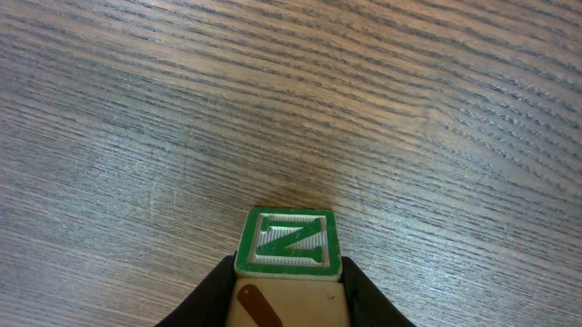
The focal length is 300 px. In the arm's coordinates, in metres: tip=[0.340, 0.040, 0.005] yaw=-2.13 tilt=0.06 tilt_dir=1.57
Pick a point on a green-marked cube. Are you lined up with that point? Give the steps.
Green-marked cube: at (289, 243)
Going straight down, the gripper lands at: (290, 235)
Error right in the picture ≈ 0.000 m
Error up in the picture ≈ 0.013 m (as if seen from straight overhead; perspective puts the point's pixel below the landing spot)
Picture right, in the arm's axes = (cos(yaw), sin(yaw)) = (cos(-2.13), sin(-2.13)) = (-0.531, -0.848)
Picture up, in the arm's axes = (-sin(yaw), cos(yaw)) = (0.848, -0.531)
Move = error right × picture right + error up × picture up = 0.000 × (-0.531, -0.848) + 0.013 × (0.848, -0.531) = (0.011, -0.007) m
Goal = tip + move = (0.340, 0.040) + (0.011, -0.007) = (0.351, 0.033) m
Distance to move = √(0.011² + (-0.007)²) = 0.013 m
Lined up (within 0.02 m)? 0.013 < 0.02, so yes
